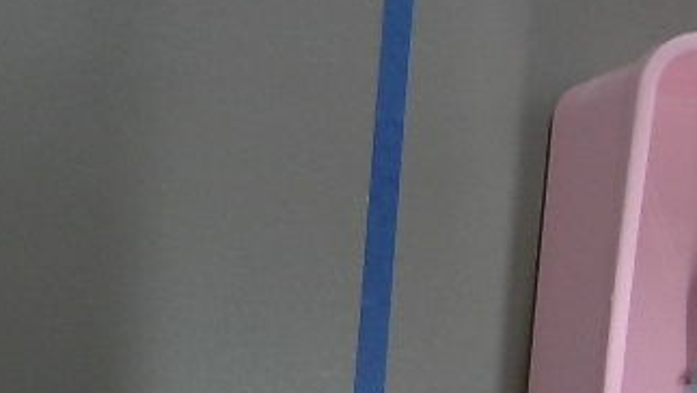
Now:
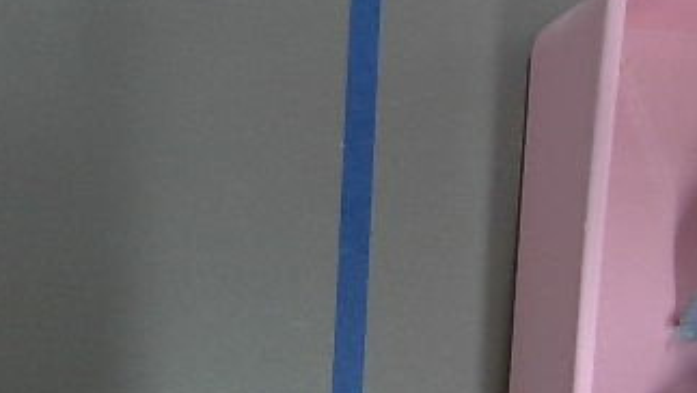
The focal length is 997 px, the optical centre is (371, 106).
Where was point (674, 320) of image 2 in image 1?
[685, 379]
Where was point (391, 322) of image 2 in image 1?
[410, 374]
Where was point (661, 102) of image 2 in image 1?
[677, 166]
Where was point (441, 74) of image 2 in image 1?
[465, 133]
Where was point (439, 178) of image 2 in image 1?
[460, 234]
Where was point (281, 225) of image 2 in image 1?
[306, 276]
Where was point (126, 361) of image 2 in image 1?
out of view
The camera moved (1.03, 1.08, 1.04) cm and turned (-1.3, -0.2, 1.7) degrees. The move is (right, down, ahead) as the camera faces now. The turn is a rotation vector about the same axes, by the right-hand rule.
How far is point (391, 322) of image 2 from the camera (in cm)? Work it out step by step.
Match in image 1: (410, 374)
Lens distortion: small
With the camera's turn undone = (410, 374) rotated by (1.3, 0.2, -1.7) degrees = (421, 349)
Shift in x = 421 - 391 = 30 px
Pixels from centre = 421 - 371 = 50 px
Depth = (focal length * move right - pixels from centre * move ahead) / shift = (997 * 1.03 - 50 * 1.04) / 30 = (1026.91 - 52) / 30 = 974.91 / 30 = 32.5 cm
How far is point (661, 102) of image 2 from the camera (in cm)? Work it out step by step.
Match in image 1: (677, 166)
Lens distortion: small
With the camera's turn undone = (677, 166) rotated by (1.3, 0.2, -1.7) degrees = (682, 134)
Shift in y = 134 - 102 = 32 px
Pixels from centre = 134 - 106 = 28 px
Depth = (focal length * move down - pixels from centre * move ahead) / shift = (997 * 1.08 - 28 * 1.04) / 32 = (1076.76 - 29.12) / 32 = 1047.64 / 32 = 32.7 cm
